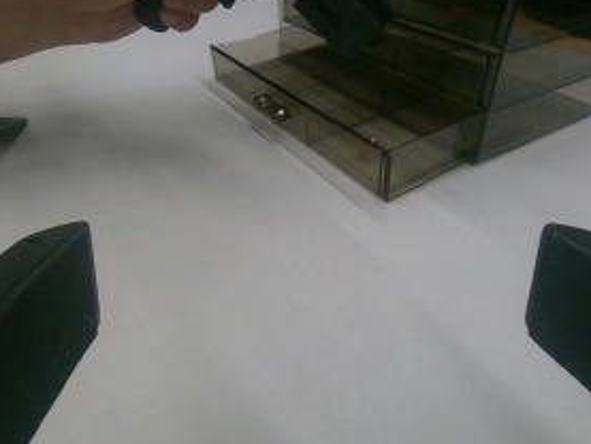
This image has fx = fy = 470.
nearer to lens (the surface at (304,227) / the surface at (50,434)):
The surface at (50,434).
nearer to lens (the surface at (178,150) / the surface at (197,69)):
The surface at (178,150).
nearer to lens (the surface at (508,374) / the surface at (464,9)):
The surface at (508,374).
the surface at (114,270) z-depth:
0.224 m.
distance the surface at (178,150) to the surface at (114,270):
0.116 m.
